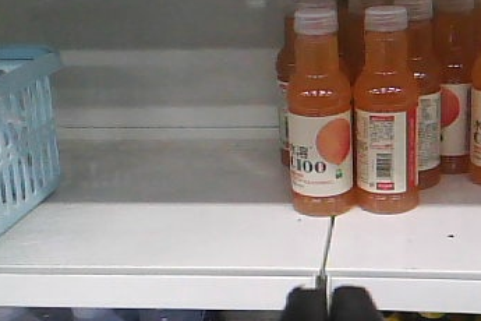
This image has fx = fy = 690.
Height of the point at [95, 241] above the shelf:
0.0cm
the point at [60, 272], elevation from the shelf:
0.0cm
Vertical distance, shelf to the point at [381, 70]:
14.2cm
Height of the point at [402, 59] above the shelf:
15.0cm
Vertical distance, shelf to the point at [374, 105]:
11.2cm
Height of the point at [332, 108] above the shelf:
11.0cm
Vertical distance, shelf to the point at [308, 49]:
16.4cm
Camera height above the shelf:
30.7cm
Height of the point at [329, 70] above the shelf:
14.3cm
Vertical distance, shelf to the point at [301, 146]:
7.2cm
